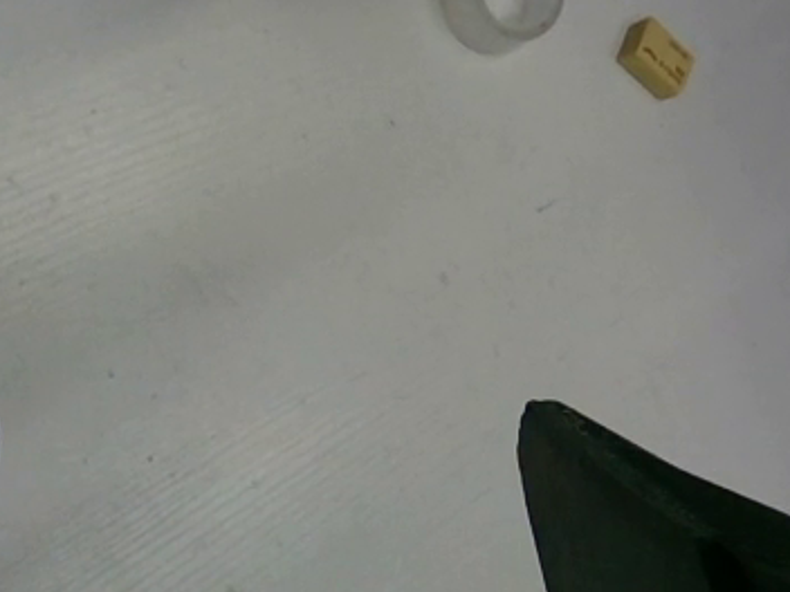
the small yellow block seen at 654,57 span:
3.6 centimetres.
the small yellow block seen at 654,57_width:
2.5 centimetres.
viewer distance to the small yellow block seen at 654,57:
39.0 centimetres.
